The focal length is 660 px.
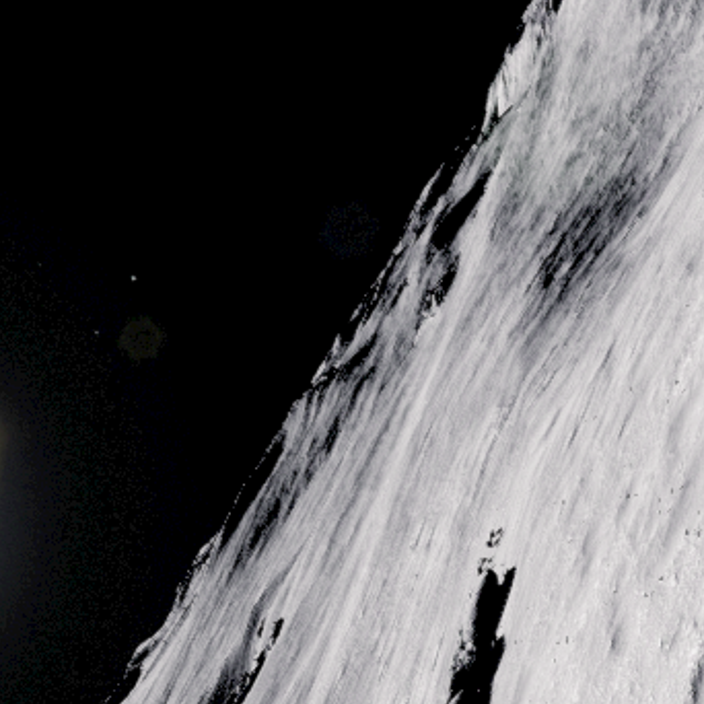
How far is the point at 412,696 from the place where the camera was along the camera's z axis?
24647 millimetres

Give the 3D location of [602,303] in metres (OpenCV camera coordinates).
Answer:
(7.61, -1.69, 22.59)

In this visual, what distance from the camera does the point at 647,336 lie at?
12875mm

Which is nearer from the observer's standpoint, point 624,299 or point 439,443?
point 624,299

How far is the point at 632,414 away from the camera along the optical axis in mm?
10883

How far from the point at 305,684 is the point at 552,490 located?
48.2 metres

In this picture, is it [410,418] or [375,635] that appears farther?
[410,418]

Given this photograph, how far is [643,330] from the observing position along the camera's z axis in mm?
13582

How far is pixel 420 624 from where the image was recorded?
27588 millimetres

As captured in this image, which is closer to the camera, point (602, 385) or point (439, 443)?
point (602, 385)

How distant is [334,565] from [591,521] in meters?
73.8

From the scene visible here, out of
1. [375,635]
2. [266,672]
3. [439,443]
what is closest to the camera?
[375,635]

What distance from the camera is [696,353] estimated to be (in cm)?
917

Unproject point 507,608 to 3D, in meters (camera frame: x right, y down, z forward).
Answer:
(2.73, 4.72, 13.66)

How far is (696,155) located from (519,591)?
1817cm

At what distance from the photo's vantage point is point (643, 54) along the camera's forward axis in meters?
63.5

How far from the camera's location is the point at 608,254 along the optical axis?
29148 mm

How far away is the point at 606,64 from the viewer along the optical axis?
79613mm

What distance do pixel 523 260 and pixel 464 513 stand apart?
34.9 metres

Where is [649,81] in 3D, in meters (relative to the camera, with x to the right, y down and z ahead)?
(22.44, -21.36, 54.54)

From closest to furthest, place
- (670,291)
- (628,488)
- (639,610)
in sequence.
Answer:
(639,610)
(628,488)
(670,291)

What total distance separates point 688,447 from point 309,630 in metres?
69.2

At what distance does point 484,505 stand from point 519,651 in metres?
13.9
